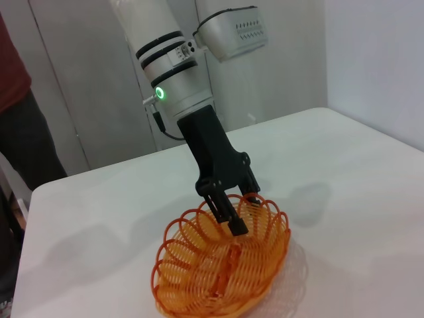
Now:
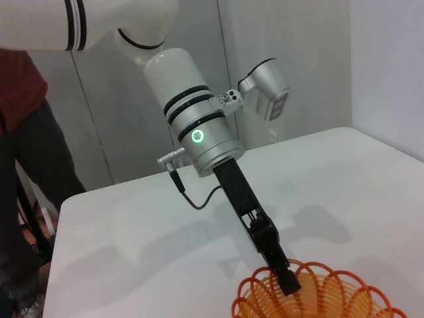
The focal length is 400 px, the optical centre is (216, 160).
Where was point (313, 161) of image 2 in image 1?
[290, 141]
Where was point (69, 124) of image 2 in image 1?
[43, 113]
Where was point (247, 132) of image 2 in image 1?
[226, 117]
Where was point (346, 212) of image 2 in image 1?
[322, 189]
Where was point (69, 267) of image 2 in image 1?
[41, 253]
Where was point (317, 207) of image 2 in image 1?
[293, 185]
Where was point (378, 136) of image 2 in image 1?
[354, 115]
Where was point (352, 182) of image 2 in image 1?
[328, 160]
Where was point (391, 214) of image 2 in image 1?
[366, 189]
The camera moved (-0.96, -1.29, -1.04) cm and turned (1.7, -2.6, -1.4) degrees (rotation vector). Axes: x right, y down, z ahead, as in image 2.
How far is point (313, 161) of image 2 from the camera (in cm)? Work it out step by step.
In image 1: (290, 141)
Lens distortion: small
Corrected for the turn = (290, 141) rotated by (-1.7, 2.6, 1.4) degrees = (309, 155)
Shift in y = 155 − 161 = -6 px, too small to triangulate
Estimated depth ≈ 73.4 cm
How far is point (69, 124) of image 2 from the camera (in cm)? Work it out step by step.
In image 1: (43, 113)
Lens distortion: small
Corrected for the turn = (43, 113) rotated by (-1.7, 2.6, 1.4) degrees = (66, 122)
Shift in x = 66 − 69 = -3 px, too small to triangulate
Estimated depth ≈ 195.1 cm
